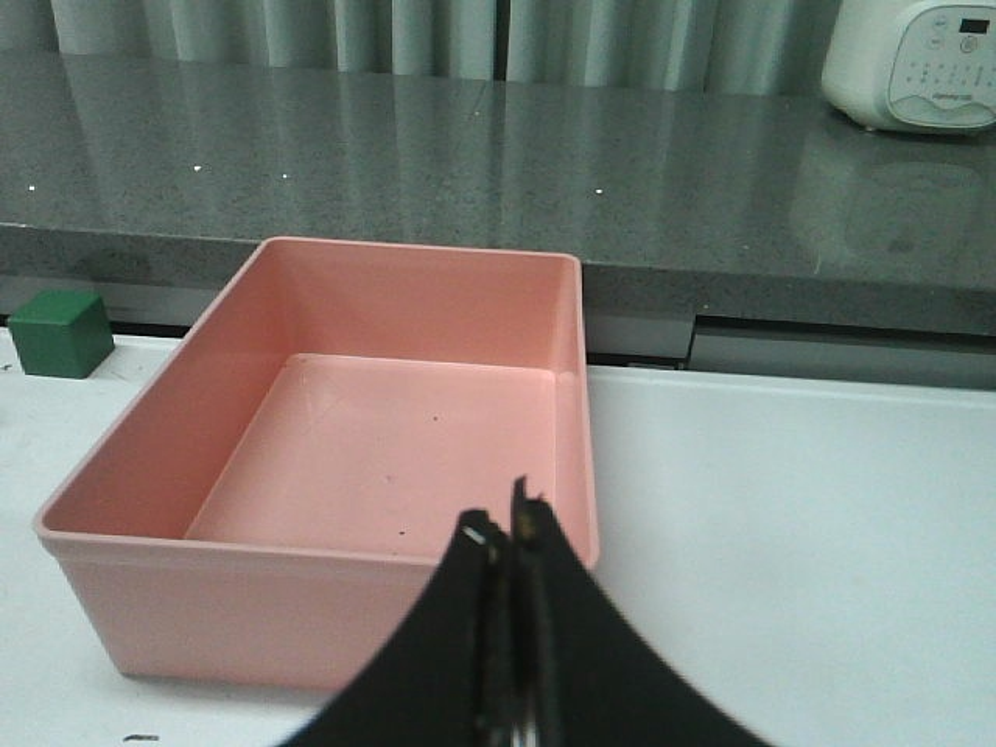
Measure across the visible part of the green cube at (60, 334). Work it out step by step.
Actual span ≈ 6.6 cm
Endpoints: (60, 291), (60, 375)
Span in the image = 375 - 291 = 84 px
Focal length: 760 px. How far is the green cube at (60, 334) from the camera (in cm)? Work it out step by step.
Distance = focal length * actual span / span in the image = 760 * 6.6 / 84 = 59.7 cm
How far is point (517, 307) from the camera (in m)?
0.594
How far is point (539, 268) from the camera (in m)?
0.576
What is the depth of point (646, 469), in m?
0.527
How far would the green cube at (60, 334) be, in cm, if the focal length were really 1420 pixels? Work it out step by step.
Distance = focal length * actual span / span in the image = 1420 * 6.6 / 84 = 111.6 cm
